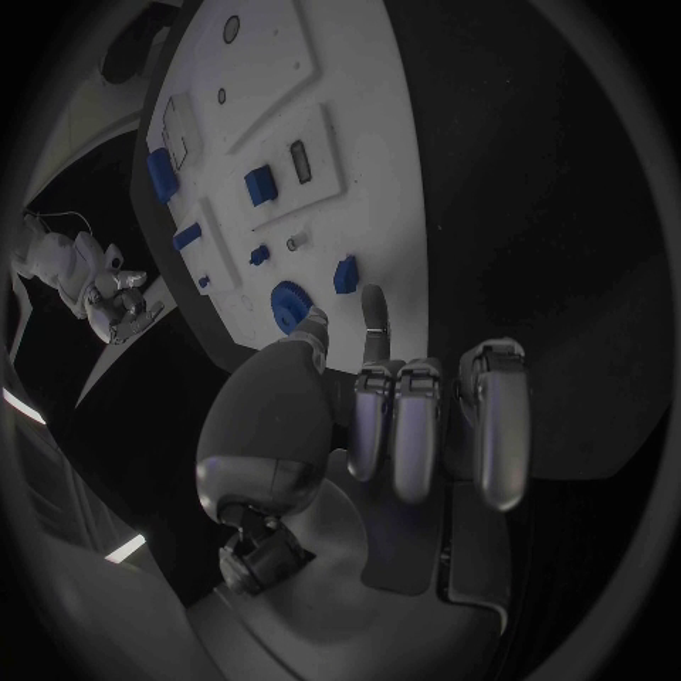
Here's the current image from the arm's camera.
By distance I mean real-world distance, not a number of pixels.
Pixel x=336, y=329 and pixel x=419, y=214 sit about 12.6 centimeters from each other.
Taking pixel x=419, y=214 as the reference, pixel x=315, y=294 is farther away by 8.5 centimeters.
The scene depth at pixel x=336, y=329 is 20.7 centimeters.
The z-distance from the camera to pixel x=193, y=295 is 38.6 centimeters.
Looking at pixel x=400, y=261 and pixel x=392, y=144, the camera sits closer to pixel x=392, y=144.
The depth of pixel x=495, y=220 is 8.8 centimeters.
As the crow flies, pixel x=392, y=144 to pixel x=495, y=220 is 7.3 centimeters.
The segment joining pixel x=400, y=261 and pixel x=315, y=294 has a length of 9.3 centimeters.
